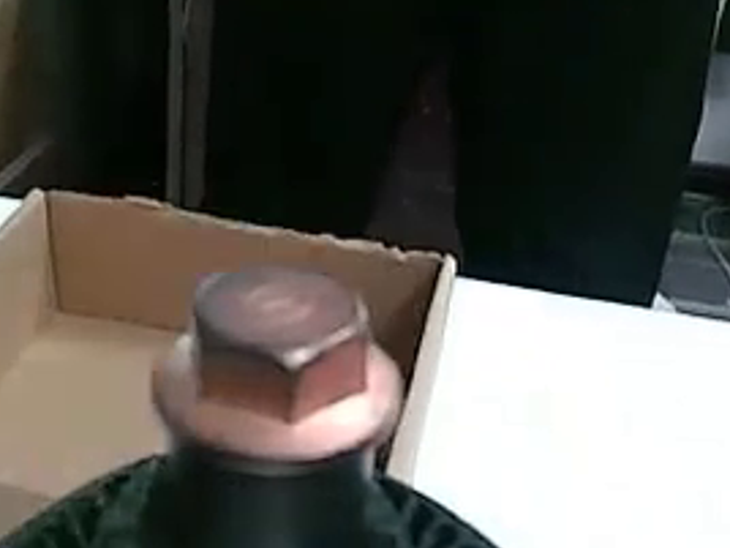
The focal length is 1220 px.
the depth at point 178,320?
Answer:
45 centimetres
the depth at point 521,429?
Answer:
42 centimetres
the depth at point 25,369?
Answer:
42 centimetres
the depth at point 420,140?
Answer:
121 centimetres
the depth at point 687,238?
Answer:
192 centimetres
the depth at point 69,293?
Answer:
45 centimetres
